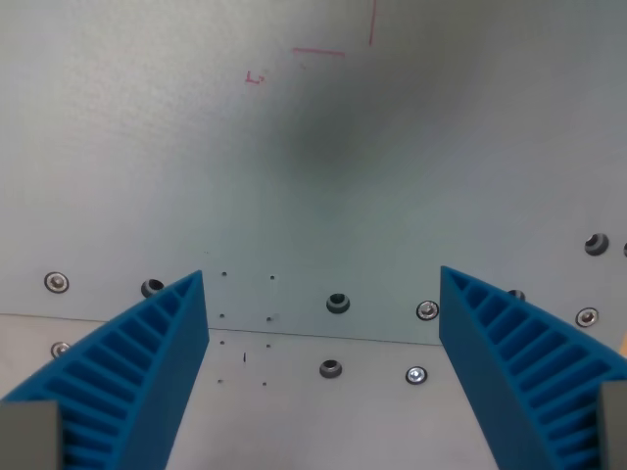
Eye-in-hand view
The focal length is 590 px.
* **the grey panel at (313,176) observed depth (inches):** 18.3
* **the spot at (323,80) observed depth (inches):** 17.0
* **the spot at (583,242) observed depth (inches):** 19.8
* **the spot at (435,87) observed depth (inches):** 17.2
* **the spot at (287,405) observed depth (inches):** 22.2
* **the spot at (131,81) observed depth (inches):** 16.9
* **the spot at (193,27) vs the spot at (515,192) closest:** spot at (193,27)
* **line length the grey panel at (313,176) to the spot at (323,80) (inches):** 2.9
